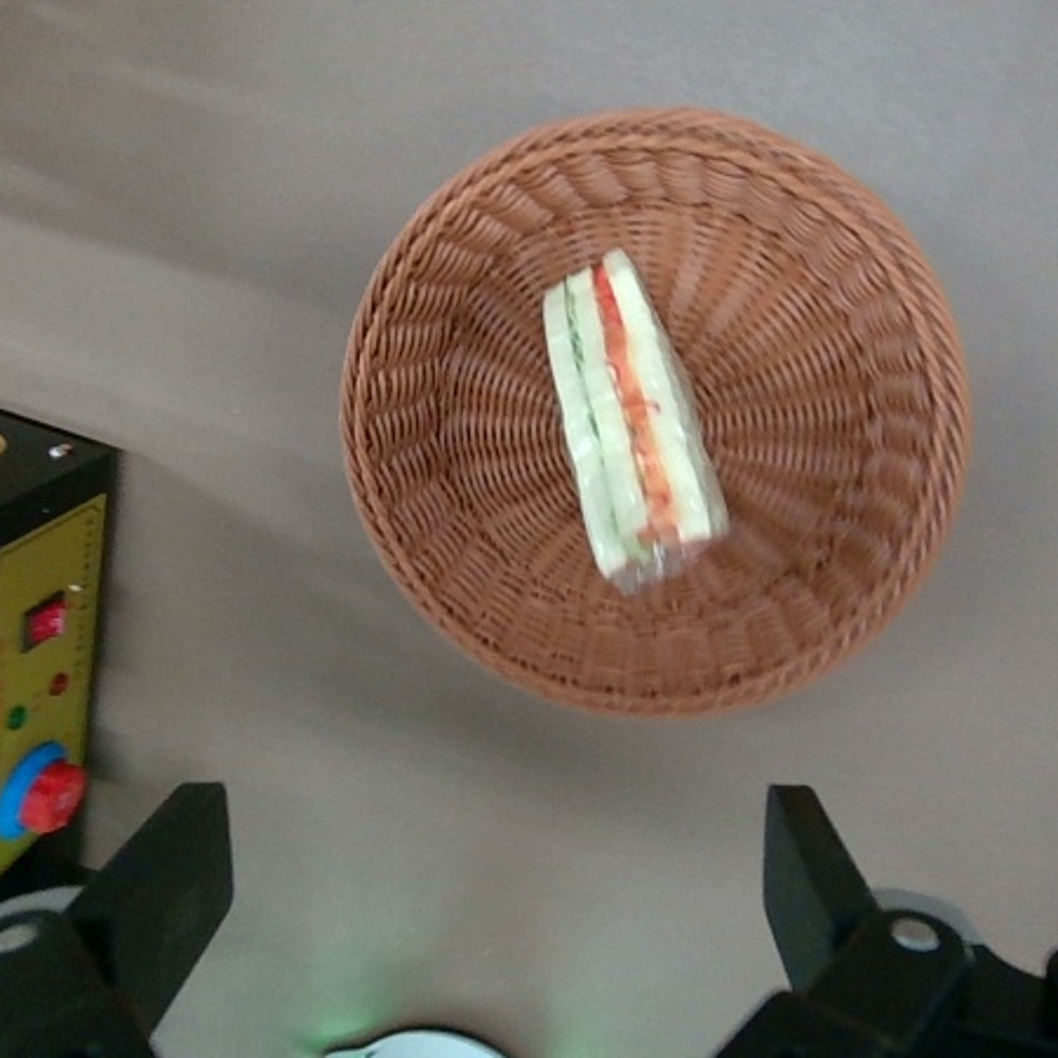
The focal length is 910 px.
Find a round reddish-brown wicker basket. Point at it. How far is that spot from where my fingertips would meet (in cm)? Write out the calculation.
Where the fingertips would meet: pixel (505, 798), depth: about 16.3 cm
Round reddish-brown wicker basket: pixel (798, 299), depth: about 43.4 cm
Forward = object depth - fingertip depth = 43.4 - 16.3 = 27.1 cm
Right of the fingertips: about 11.9 cm
Down from the fingertips: about -15.1 cm
Straight-line distance = sqrt(forward^2 + right^2 + down^2) = sqrt(27.1^2 + 11.9^2 + (-15.1)^2) = 33.2 cm
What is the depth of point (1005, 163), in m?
0.414
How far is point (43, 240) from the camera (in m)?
0.493
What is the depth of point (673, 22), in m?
0.414
